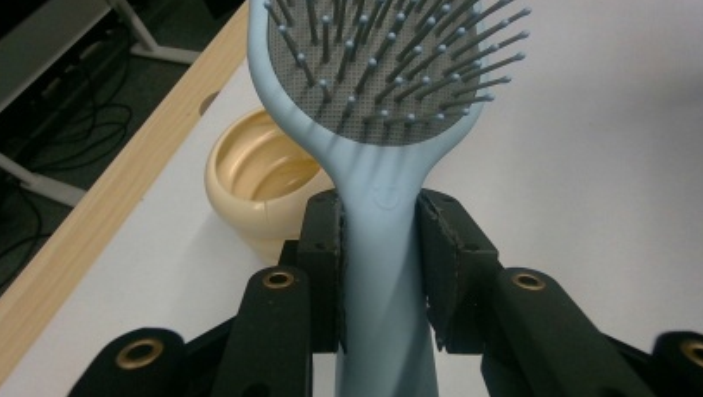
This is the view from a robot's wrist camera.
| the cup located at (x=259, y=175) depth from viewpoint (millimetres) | 296 |
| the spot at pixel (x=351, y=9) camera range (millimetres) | 89 |
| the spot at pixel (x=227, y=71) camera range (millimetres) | 485 |
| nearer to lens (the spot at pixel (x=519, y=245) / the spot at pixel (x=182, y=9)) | spot at pixel (x=519, y=245) |
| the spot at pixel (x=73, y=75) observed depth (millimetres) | 1742 |
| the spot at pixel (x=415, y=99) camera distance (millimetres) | 93 |
